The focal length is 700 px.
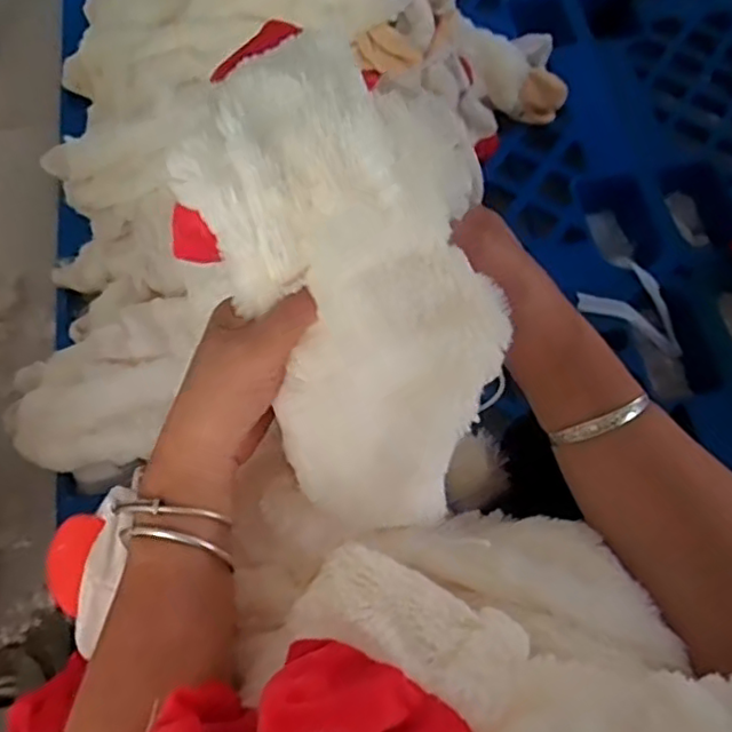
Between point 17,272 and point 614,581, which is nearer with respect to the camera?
point 614,581

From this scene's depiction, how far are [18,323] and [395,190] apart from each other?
1.11m

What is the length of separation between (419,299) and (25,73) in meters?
1.58

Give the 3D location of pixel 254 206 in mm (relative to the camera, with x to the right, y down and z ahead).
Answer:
(-55, -79, 349)

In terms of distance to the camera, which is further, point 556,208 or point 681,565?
point 556,208

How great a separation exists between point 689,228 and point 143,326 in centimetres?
95.9

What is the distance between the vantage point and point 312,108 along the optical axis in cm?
35.3

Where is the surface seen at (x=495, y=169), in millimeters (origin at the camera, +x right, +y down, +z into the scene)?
(233, -352, 1266)

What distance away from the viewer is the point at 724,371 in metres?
1.11

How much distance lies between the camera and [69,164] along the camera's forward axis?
42.49 inches

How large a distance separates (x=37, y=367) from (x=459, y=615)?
34.55 inches

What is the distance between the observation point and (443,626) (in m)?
0.33

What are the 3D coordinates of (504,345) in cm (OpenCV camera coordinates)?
(7.4, -1.1, 37.6)

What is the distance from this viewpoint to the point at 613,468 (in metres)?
0.40

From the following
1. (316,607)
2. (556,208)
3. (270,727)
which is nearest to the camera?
(270,727)

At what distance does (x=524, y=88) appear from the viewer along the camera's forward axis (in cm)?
129.4

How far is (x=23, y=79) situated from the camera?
1.57 metres

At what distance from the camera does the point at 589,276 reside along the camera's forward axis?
1133 mm

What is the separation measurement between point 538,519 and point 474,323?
0.13 m

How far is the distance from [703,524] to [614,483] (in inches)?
1.93

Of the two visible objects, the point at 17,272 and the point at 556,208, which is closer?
the point at 556,208

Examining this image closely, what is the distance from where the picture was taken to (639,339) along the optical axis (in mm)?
1120

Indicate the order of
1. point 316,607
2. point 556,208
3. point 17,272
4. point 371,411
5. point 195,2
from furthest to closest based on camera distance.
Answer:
point 17,272 → point 556,208 → point 195,2 → point 371,411 → point 316,607
